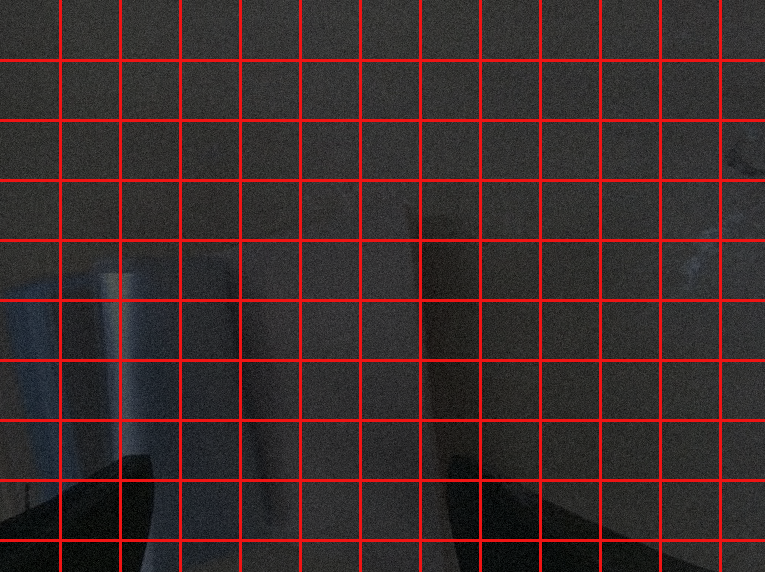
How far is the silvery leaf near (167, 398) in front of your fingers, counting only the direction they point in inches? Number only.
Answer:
1.5
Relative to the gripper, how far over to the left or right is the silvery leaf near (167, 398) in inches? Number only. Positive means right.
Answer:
-1.5
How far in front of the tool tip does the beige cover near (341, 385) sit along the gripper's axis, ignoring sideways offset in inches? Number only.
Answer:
1.8
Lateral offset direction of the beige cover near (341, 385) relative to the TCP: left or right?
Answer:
right
